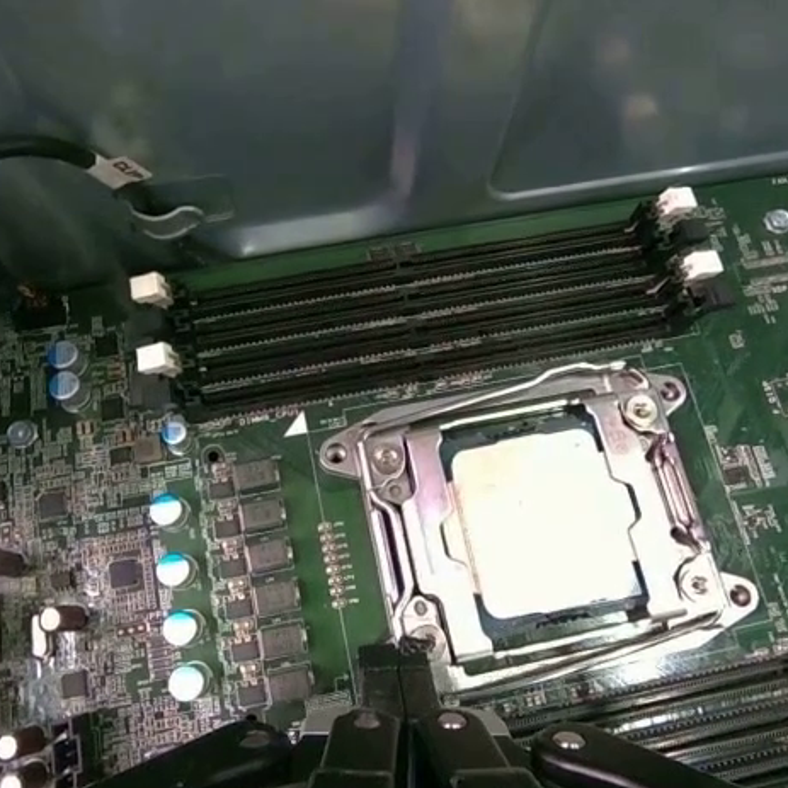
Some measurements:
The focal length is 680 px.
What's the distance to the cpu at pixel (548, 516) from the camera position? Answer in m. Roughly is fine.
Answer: 0.17m
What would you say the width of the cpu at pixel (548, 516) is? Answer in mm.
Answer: 45mm
